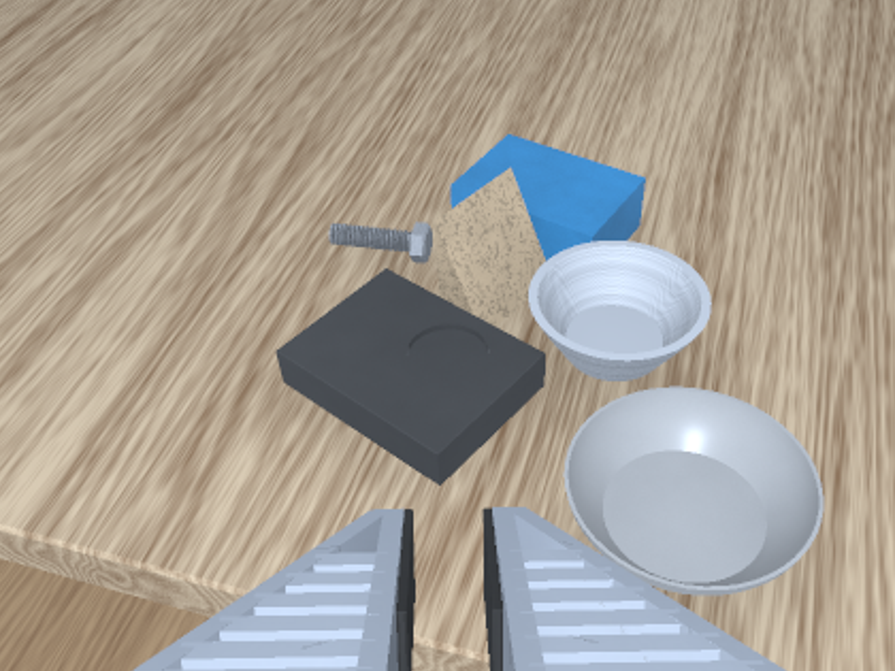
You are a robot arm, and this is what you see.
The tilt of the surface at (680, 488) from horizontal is 0 deg.
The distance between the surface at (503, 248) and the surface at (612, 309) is 6.1 cm.
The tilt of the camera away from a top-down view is 46 deg.
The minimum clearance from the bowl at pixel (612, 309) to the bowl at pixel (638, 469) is 1.5 cm.
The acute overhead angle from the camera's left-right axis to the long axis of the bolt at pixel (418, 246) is 13 deg.
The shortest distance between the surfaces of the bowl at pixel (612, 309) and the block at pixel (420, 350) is 0.6 cm.
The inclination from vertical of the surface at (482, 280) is 26 deg.
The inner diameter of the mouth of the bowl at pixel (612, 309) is 7.4 cm.
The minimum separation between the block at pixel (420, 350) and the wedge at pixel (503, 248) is 0.8 cm.
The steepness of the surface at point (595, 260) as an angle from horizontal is 62 deg.
